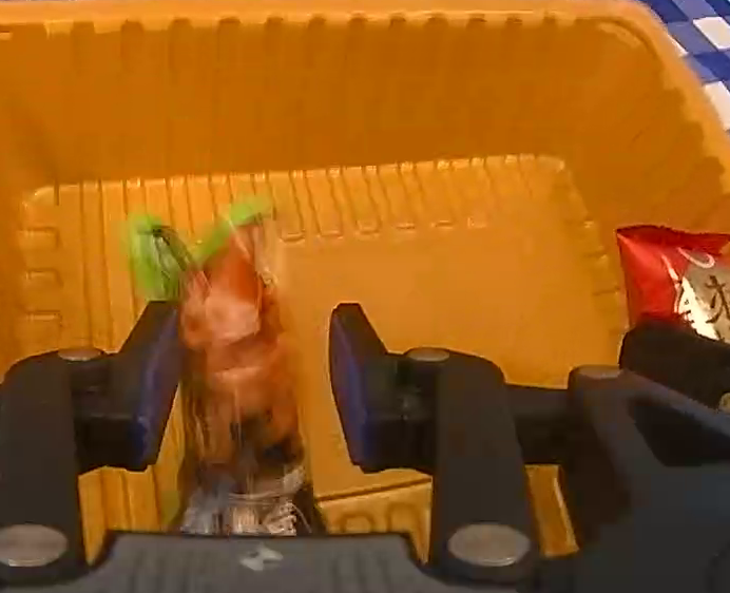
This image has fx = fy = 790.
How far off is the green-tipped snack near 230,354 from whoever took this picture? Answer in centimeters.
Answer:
~14.6 cm
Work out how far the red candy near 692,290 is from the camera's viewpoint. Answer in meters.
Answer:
~0.195 m
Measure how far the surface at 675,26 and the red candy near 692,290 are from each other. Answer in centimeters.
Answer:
~29.0 cm
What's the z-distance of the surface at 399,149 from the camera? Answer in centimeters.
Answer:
~29.9 cm
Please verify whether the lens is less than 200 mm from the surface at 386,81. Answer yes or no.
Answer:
no
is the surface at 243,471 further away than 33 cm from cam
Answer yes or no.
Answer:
no
